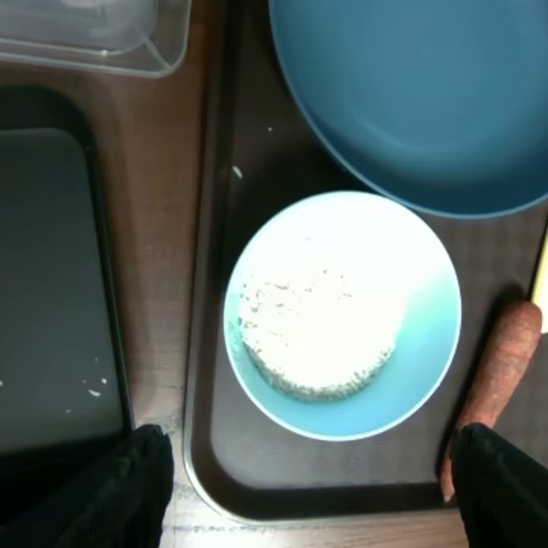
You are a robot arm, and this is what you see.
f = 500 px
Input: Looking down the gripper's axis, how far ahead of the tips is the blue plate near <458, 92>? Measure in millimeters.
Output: 243
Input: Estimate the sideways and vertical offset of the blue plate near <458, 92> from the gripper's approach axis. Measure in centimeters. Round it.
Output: 9 right and 4 up
